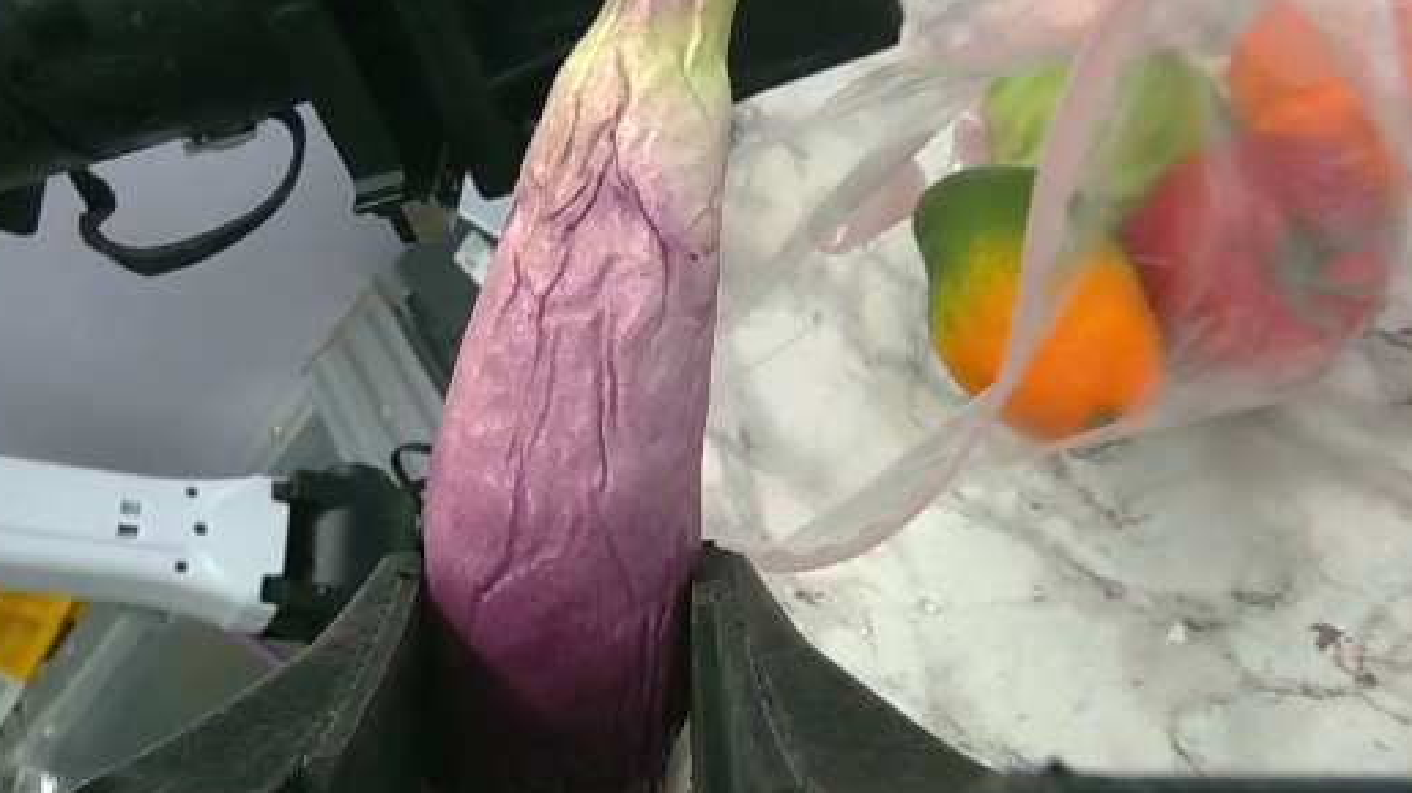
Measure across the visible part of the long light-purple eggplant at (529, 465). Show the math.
True size: about 3.1 cm
Edges: (434, 459), (698, 476)
Apparent size = sqrt((698 - 434)^2 + (476 - 459)^2) = 265 px
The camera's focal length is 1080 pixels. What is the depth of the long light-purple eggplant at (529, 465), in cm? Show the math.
Depth = focal length * true size / apparent size = 1080 * 3.1 / 265 = 12.6 cm
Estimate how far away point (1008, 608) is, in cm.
42.6
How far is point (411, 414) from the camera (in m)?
0.711
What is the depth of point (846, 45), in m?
0.205
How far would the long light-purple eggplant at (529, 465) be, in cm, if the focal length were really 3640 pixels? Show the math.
Depth = focal length * true size / apparent size = 3640 * 3.1 / 265 = 42.6 cm
